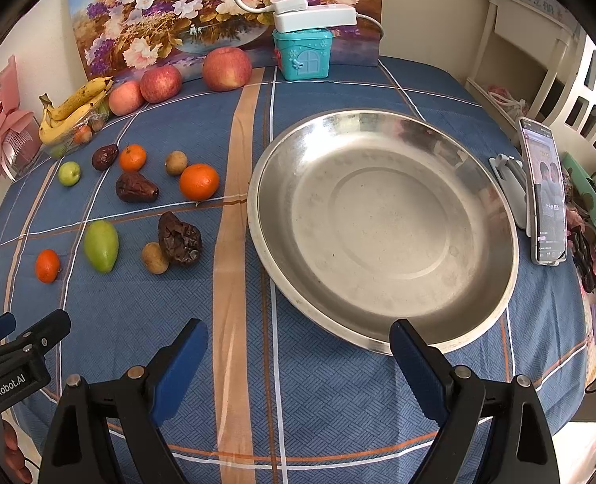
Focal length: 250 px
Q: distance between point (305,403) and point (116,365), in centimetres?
15.9cm.
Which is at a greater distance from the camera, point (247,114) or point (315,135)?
Point (247,114).
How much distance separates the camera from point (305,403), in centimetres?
13.4cm.
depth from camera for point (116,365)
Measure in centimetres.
14.2cm.
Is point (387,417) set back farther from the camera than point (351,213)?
Nope.
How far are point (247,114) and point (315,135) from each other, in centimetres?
10.4cm.
